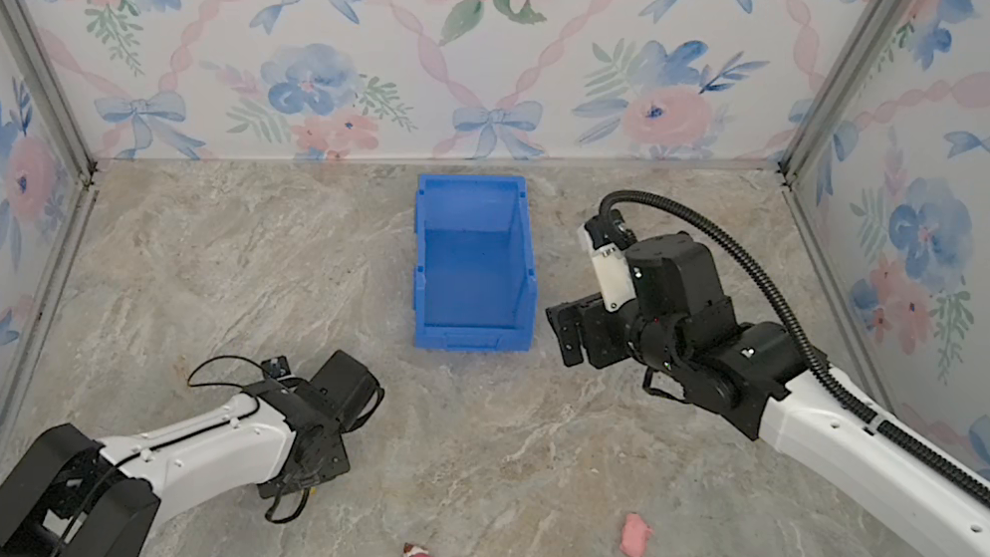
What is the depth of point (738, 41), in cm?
108.2
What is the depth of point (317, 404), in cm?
72.4
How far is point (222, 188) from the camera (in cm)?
119.9
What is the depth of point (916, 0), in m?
0.979
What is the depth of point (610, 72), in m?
1.125
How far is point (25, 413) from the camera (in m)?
0.957
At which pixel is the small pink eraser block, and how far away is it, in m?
(635, 534), 0.837 m
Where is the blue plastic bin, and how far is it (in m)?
(461, 220), 1.109 m
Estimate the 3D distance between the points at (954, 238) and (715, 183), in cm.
34.7
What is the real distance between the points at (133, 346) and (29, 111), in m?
0.395
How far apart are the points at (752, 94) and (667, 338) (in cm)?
67.9
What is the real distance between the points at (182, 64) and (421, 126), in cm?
38.3
